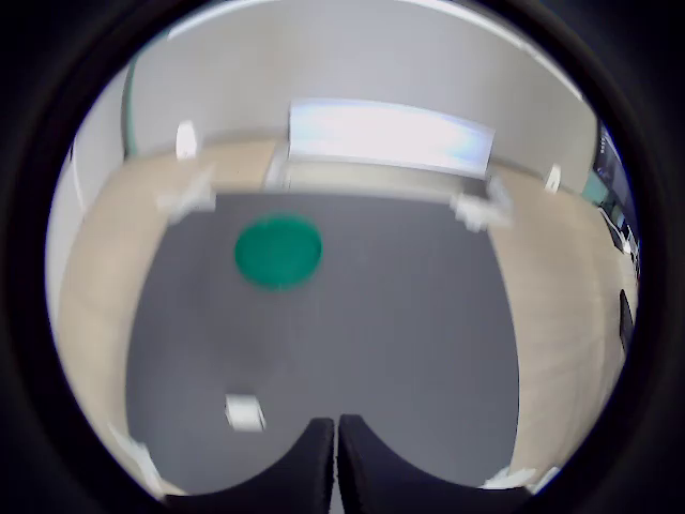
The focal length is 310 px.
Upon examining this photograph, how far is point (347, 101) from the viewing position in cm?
37.0

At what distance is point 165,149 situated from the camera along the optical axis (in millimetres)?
404

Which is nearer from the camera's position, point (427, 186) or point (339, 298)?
point (339, 298)

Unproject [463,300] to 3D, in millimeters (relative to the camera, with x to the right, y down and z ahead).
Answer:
(115, 34, 274)

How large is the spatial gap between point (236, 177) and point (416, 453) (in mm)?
381

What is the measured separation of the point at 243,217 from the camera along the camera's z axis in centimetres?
31.6

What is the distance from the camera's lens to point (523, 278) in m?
0.298

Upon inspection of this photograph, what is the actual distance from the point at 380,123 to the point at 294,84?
0.140 m

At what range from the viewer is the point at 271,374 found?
219 mm

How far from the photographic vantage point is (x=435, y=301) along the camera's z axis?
0.892 ft

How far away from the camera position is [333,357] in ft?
0.765

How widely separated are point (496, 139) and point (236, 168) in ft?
1.360

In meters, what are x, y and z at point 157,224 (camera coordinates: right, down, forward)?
(-0.240, -0.053, 0.306)

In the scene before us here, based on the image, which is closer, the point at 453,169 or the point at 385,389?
the point at 385,389

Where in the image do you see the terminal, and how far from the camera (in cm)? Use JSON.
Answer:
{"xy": [244, 411], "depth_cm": 18.9}

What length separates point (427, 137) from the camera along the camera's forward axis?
0.399 metres

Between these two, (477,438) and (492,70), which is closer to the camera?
(477,438)

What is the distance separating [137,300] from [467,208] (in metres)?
0.415
